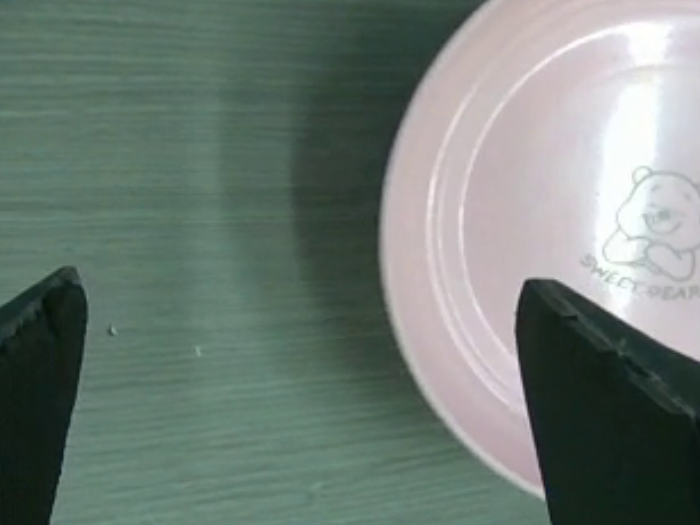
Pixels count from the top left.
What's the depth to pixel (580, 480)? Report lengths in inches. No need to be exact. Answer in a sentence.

The estimated depth of pixel (580, 480) from the camera is 5 inches.

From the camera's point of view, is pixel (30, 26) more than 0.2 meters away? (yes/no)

Yes.

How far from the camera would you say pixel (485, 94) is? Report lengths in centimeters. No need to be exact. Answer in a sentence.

The camera is separated from pixel (485, 94) by 29 centimeters.

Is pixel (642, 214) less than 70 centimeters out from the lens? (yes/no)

Yes.

